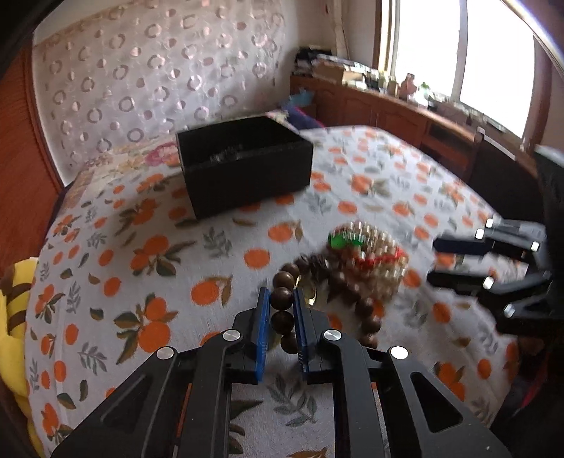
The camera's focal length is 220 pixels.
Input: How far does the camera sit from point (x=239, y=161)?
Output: About 17.5 cm from the camera.
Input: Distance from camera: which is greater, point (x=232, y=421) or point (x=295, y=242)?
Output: Point (x=295, y=242) sits farther back.
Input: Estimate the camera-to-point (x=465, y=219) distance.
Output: About 21.7 cm.
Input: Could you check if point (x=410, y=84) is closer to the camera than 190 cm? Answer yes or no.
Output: Yes.
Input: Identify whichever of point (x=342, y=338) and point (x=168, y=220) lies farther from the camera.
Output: Point (x=168, y=220) lies farther out.
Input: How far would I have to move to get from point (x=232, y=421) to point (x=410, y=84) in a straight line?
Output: Estimated: 179.2 cm.
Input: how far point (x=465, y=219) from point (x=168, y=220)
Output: It's about 37.0 cm.
